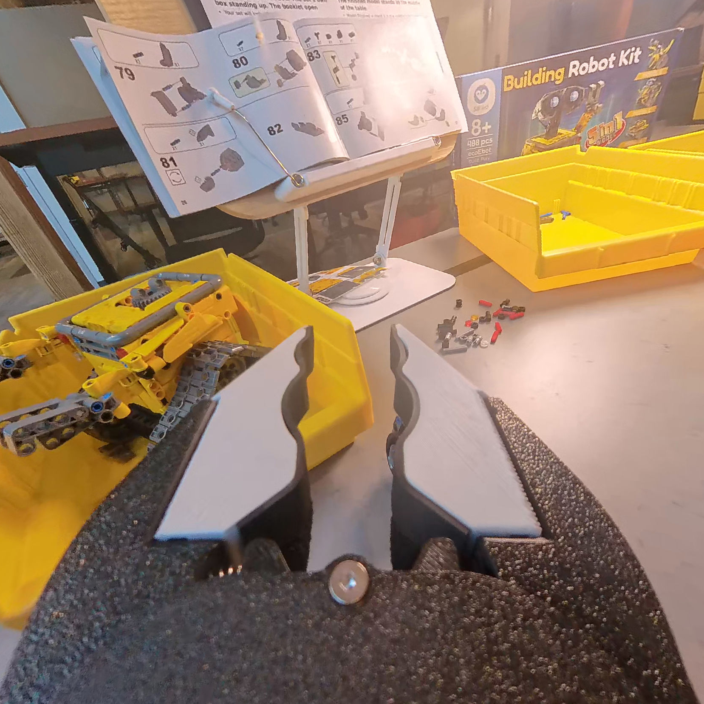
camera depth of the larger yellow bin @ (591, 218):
544 mm
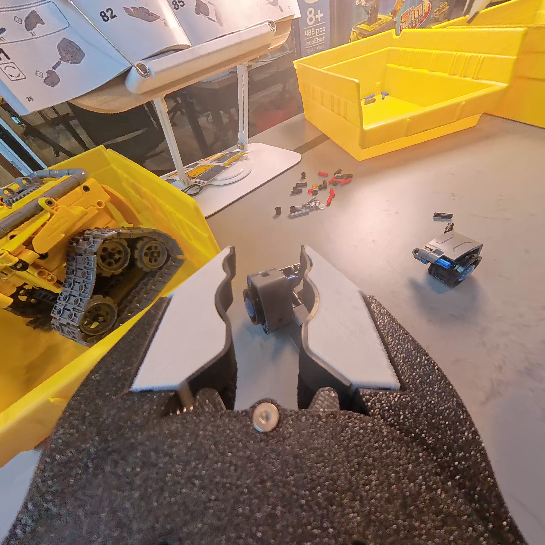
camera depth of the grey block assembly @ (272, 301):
173 mm
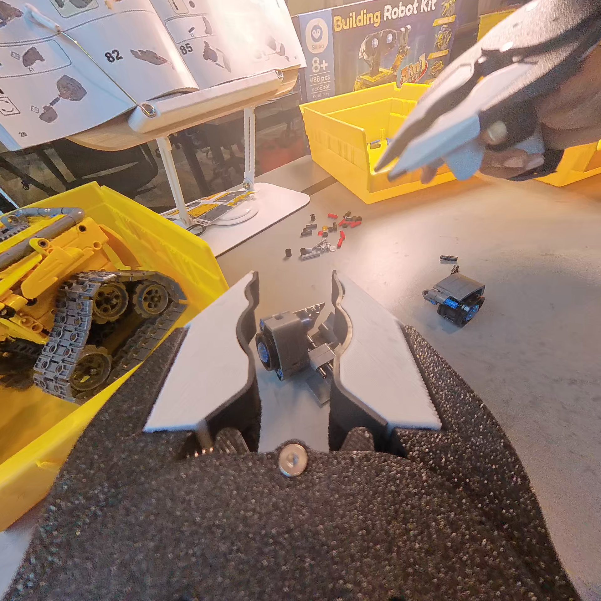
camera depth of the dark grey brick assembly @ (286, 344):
185 mm
